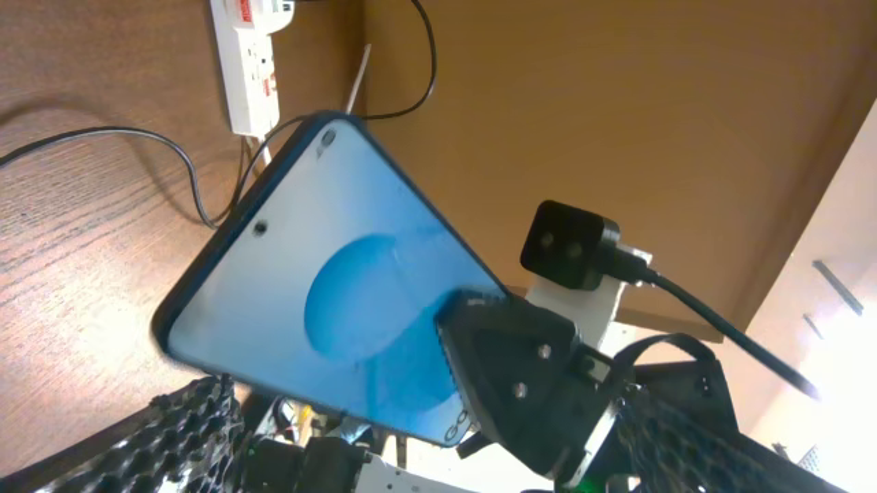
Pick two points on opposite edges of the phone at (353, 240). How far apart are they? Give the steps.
Actual size ≈ 8.0 cm
Edges: (302, 400), (383, 151)
Apparent size = √((383 − 302)² + (400 − 151)²) = 262 px
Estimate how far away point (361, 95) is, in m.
0.80
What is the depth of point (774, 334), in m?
2.62
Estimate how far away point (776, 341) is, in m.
2.64
